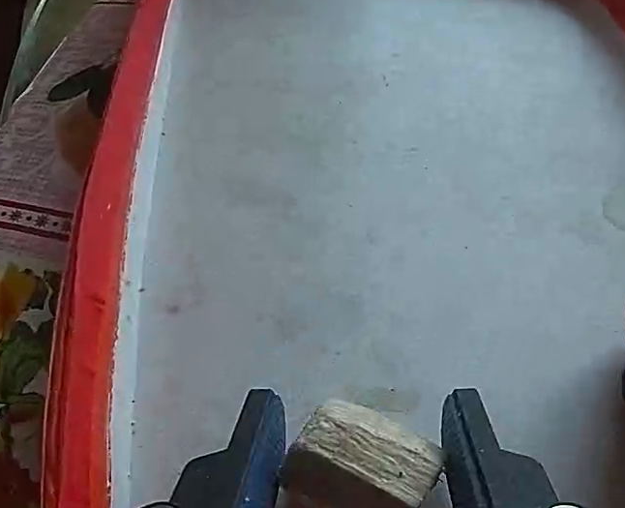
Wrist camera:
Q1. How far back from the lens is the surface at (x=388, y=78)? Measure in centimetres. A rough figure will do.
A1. ~21 cm.

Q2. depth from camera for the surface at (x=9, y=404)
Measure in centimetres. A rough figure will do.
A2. ~13 cm.

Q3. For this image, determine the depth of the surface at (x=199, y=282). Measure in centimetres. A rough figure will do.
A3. ~15 cm.

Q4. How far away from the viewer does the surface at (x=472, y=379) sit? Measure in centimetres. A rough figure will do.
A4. ~14 cm.

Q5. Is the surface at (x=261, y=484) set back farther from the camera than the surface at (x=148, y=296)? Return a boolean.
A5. False

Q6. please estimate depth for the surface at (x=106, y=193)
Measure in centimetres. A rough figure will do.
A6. ~14 cm.

